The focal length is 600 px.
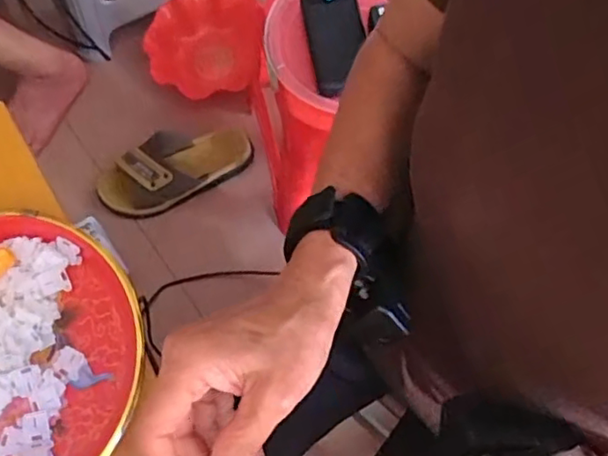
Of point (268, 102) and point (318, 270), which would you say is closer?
point (318, 270)

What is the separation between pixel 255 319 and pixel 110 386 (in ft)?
0.591

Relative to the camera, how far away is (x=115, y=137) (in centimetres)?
111.3

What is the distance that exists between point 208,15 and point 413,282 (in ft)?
2.919

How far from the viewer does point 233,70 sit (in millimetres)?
1156

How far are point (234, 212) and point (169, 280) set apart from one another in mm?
165

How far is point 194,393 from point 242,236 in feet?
2.455

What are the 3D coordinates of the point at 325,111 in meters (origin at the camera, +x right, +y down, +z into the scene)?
(0.026, -0.149, 0.784)

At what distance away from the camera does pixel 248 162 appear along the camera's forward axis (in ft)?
3.480

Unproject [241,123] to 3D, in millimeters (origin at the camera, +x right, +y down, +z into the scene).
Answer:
(-112, -183, 1072)

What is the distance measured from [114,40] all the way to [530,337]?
0.980 meters

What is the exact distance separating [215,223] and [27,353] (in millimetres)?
615

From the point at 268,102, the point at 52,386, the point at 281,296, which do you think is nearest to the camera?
the point at 281,296

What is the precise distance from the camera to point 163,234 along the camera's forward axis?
99.7cm

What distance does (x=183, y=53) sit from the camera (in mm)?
1139

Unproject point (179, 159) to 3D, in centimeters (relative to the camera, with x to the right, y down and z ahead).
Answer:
(-21.8, -11.8, 104.6)

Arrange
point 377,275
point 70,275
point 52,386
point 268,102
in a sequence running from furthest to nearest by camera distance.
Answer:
point 268,102
point 70,275
point 52,386
point 377,275

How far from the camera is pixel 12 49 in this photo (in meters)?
0.948

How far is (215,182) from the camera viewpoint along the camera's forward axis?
103.9cm

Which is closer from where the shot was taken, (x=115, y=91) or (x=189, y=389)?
(x=189, y=389)

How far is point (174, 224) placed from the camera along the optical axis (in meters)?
1.010

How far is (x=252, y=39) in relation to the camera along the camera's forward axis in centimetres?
116.0
